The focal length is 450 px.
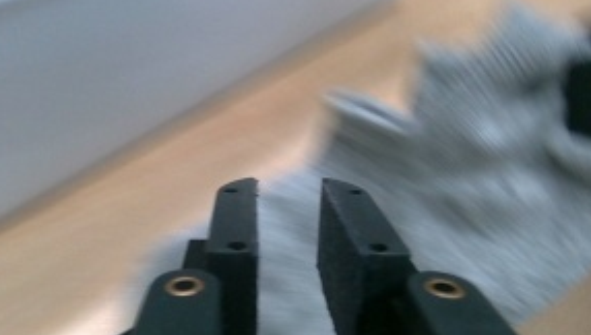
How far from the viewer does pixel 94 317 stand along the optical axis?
0.124 m

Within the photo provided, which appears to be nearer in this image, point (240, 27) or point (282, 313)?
point (282, 313)

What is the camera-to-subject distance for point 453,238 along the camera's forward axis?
0.483 ft

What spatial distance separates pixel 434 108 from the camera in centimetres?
13.5

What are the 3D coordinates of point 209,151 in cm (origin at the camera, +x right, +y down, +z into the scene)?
(-3.5, -0.6, 17.8)

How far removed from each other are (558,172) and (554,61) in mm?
34

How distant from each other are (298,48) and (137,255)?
123 millimetres

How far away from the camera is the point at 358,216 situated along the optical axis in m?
0.084

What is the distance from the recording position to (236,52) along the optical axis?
178 mm

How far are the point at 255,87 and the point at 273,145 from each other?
0.035 metres

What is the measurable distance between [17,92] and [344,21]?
0.533ft

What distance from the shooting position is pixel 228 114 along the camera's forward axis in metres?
0.194

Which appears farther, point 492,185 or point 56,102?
point 492,185

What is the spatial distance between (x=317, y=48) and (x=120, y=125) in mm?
114

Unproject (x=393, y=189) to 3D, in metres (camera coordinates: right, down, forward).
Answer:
(0.033, 0.008, 0.157)

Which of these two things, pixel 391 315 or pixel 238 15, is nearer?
pixel 391 315

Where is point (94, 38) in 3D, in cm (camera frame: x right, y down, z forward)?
(-5.7, -3.7, 12.3)

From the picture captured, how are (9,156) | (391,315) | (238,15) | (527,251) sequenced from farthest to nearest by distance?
(238,15) → (527,251) → (9,156) → (391,315)

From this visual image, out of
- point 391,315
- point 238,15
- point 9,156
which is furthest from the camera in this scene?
point 238,15

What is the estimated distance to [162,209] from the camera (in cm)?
15.4

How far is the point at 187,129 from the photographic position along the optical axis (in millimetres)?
183

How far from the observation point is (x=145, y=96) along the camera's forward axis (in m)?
0.152

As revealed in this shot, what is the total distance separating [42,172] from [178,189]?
1.84 inches
